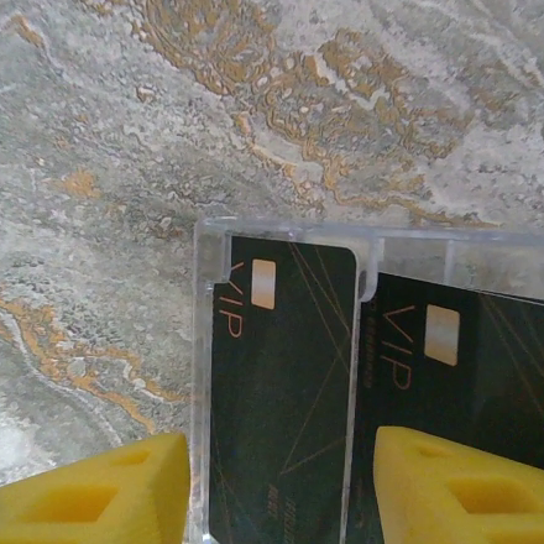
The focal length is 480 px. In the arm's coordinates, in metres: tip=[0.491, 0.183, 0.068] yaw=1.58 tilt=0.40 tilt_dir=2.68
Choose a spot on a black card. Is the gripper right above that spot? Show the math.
Black card: at (284, 307)
Spot straight below the gripper: (269, 423)
Error right in the picture ≈ 0.004 m
Error up in the picture ≈ 0.027 m
Picture right, in the arm's axes = (cos(yaw), sin(yaw)) = (cos(1.58), sin(1.58)) = (-0.009, 1.000)
Picture up, in the arm's axes = (-sin(yaw), cos(yaw)) = (-1.000, -0.009)
Move = error right × picture right + error up × picture up = 0.004 × (-0.009, 1.000) + 0.027 × (-1.000, -0.009) = (-0.027, 0.004) m
Goal = tip + move = (0.491, 0.183) + (-0.027, 0.004) = (0.464, 0.187) m
Length of the move = √((-0.027)² + 0.004²) = 0.027 m
Lined up (within 0.02 m)? 0.027 ≥ 0.02, so no
